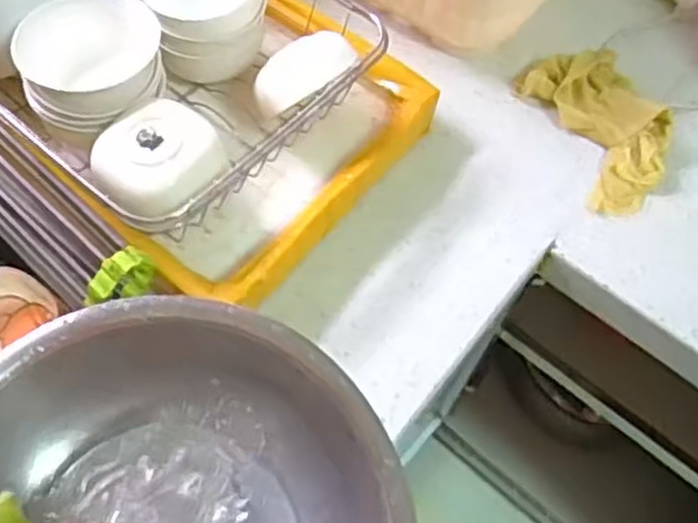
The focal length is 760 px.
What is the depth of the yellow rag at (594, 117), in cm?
70.2
